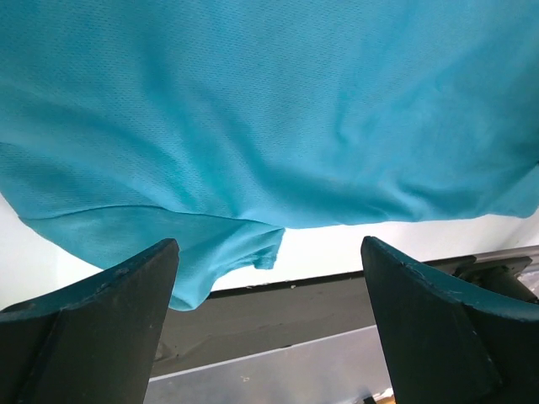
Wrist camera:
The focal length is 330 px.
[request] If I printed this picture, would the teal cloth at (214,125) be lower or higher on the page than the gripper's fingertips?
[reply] Higher
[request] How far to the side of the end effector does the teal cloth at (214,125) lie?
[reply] 0.030 meters to the left
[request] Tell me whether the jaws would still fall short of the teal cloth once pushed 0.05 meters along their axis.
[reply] Yes
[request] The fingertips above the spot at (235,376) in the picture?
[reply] Yes
